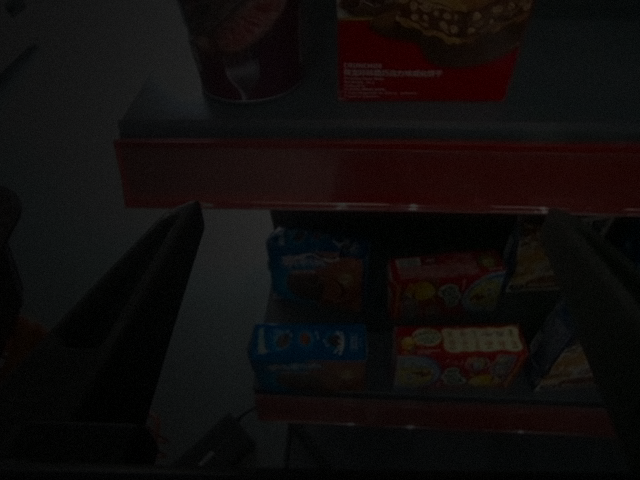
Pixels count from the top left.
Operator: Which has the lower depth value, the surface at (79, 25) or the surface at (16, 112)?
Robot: the surface at (16, 112)
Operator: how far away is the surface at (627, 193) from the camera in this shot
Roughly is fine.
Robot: 234 mm
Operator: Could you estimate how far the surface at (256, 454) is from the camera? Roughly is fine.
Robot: 1033 mm
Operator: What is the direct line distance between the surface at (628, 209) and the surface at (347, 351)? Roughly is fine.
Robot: 329 mm
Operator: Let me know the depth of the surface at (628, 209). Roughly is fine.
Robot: 240 mm
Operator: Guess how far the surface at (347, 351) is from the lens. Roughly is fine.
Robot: 498 mm
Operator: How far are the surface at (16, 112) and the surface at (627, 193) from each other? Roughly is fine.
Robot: 2682 mm
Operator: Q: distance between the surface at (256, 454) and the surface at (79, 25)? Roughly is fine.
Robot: 2875 mm
